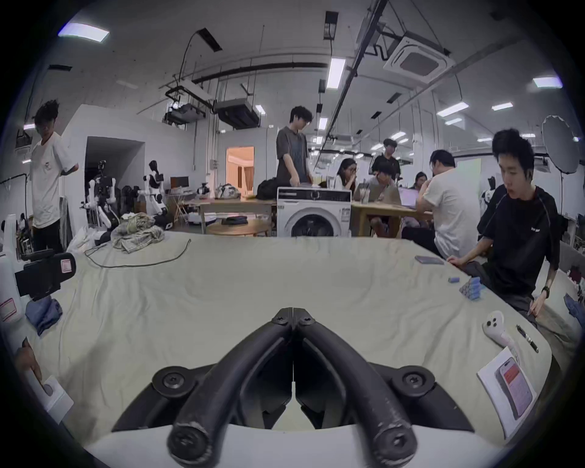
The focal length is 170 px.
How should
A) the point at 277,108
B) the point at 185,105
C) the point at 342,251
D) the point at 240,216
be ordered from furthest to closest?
1. the point at 277,108
2. the point at 185,105
3. the point at 240,216
4. the point at 342,251

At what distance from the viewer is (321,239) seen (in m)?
0.948

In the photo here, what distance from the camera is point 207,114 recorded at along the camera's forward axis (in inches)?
186.10

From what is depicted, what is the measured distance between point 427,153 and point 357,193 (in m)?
5.808

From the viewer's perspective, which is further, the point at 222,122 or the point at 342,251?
the point at 222,122

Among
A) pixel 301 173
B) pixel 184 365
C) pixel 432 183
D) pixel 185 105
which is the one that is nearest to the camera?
pixel 184 365

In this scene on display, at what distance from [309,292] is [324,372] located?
40.9 centimetres

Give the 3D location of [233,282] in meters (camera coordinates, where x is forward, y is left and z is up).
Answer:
(0.488, 0.176, -0.145)

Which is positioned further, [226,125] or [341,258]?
[226,125]

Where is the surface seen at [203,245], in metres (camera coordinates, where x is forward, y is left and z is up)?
(0.806, 0.452, -0.055)

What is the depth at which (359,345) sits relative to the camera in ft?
0.888

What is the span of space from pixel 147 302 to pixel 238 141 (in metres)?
6.684

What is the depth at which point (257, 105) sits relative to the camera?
19.205ft

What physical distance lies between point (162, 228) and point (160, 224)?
0.091 m

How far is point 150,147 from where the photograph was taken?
11.232ft

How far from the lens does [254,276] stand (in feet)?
1.754

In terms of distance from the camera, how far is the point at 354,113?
6694 millimetres

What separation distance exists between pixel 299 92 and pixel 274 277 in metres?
7.874

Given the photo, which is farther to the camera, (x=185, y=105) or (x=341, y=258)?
(x=185, y=105)

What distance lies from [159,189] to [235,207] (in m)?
2.932

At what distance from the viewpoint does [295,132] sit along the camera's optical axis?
5.704ft

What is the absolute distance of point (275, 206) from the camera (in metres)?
1.455

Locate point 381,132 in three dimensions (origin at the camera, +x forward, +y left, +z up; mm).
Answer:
(6537, -4188, 4758)
